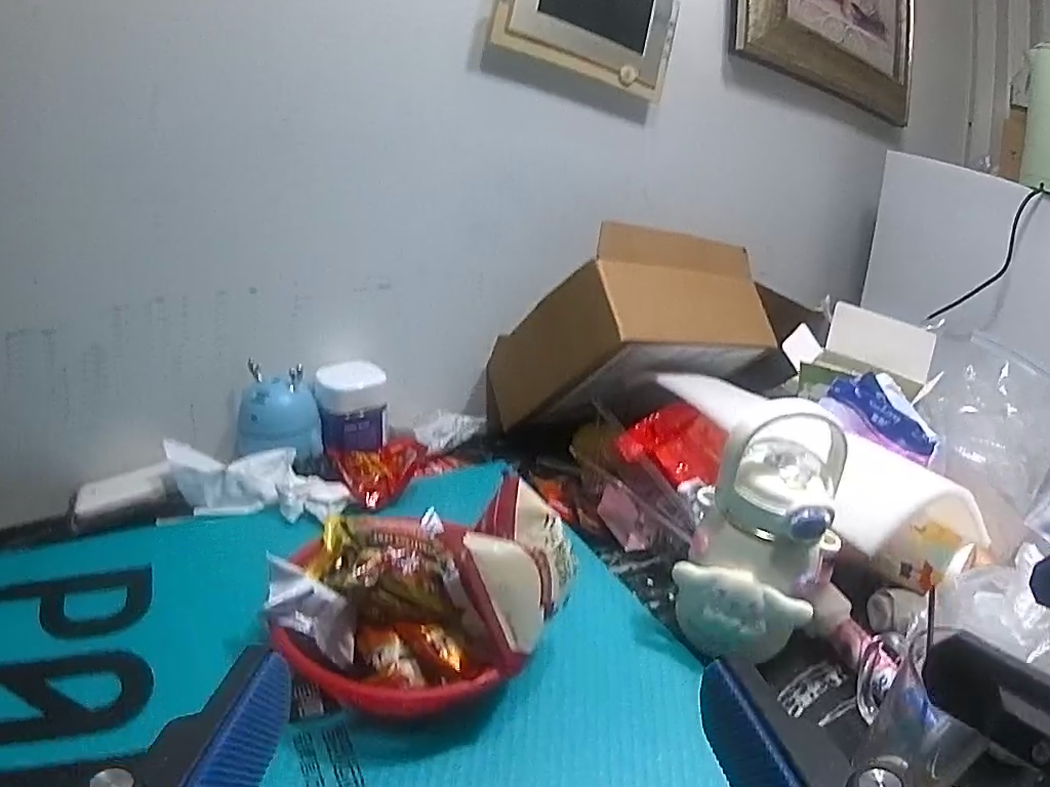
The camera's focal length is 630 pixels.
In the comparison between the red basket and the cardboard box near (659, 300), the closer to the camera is the red basket.
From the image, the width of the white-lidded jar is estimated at 6.8 cm.
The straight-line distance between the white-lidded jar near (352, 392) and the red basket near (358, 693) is 34.8 cm.
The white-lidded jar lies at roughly 60.4 cm from the camera.
